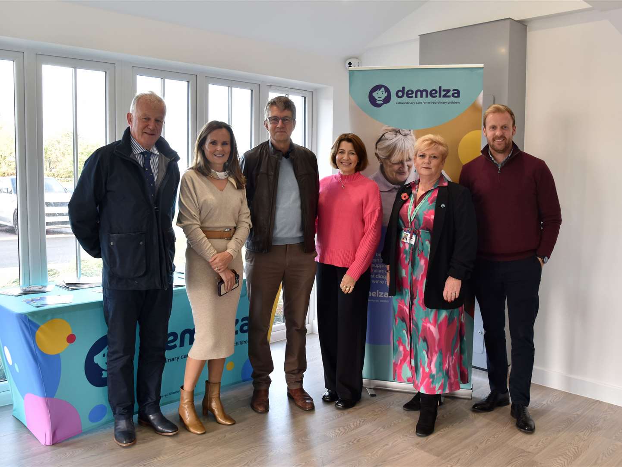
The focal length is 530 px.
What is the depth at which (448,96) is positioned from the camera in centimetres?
315

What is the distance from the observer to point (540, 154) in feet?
11.6

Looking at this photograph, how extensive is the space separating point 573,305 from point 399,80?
1811mm

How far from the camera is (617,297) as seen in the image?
10.6 ft

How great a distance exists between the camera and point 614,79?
3.18m

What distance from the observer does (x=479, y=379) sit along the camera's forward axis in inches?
144

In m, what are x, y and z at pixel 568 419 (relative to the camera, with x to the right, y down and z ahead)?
(1.45, 1.04, 3.00)

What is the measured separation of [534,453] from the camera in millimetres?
2577

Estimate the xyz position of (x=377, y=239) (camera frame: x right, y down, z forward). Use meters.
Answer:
(0.36, 0.03, 2.91)

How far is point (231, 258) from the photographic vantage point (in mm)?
2669

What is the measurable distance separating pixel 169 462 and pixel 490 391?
1934mm

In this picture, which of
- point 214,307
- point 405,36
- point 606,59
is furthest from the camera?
point 405,36

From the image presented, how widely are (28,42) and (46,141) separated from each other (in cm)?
55

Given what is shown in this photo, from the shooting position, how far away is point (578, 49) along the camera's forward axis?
3.31m

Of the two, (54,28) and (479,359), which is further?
(479,359)

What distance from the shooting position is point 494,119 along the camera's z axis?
280cm

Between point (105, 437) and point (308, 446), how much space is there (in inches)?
40.0

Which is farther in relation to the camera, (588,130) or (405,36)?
(405,36)

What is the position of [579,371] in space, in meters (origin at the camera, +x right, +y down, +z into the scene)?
(1.72, 0.88, 3.41)

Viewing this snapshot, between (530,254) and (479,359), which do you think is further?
(479,359)

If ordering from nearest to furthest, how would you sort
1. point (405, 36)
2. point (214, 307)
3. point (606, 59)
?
point (214, 307), point (606, 59), point (405, 36)

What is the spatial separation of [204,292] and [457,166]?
166 cm

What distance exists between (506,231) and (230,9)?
2196 millimetres
